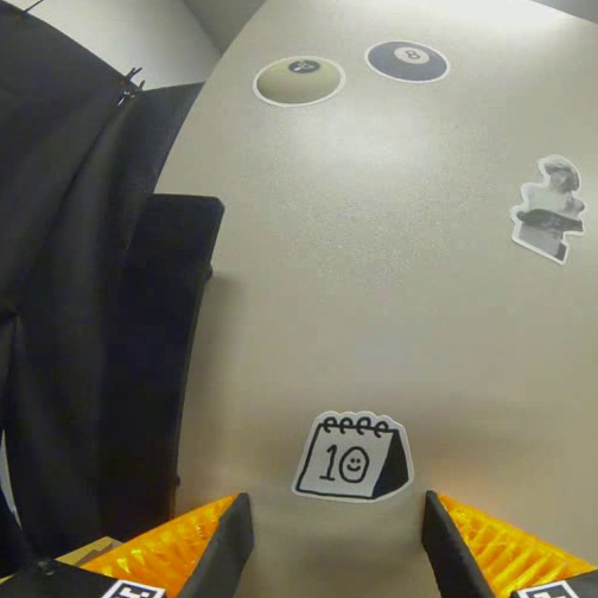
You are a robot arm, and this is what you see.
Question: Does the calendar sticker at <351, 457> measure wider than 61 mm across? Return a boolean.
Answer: false

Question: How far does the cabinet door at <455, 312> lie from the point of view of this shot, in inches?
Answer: It's 5.9 in away.

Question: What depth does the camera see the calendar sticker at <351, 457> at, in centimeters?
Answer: 14.5 cm or so.

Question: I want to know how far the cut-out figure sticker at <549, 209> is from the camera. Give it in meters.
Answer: It's about 0.152 m away.

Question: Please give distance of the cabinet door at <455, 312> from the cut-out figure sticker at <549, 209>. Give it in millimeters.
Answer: Straight line: 81 mm.

